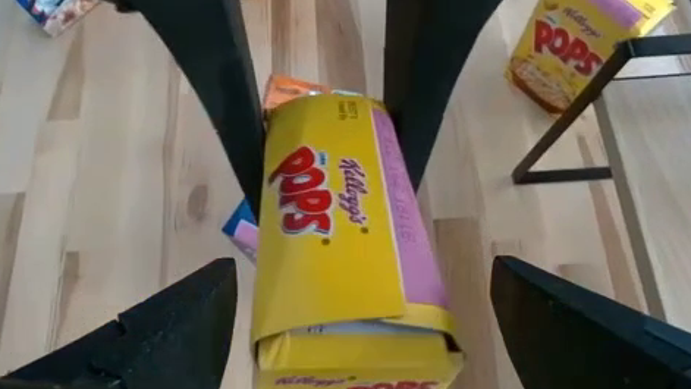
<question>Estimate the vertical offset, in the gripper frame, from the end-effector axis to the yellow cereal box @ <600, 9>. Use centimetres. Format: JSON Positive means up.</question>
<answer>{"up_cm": 6}</answer>
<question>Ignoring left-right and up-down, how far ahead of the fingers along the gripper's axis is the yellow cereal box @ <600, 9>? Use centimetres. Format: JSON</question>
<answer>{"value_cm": 24}</answer>
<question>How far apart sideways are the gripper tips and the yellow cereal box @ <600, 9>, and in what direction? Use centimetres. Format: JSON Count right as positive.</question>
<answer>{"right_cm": 17}</answer>
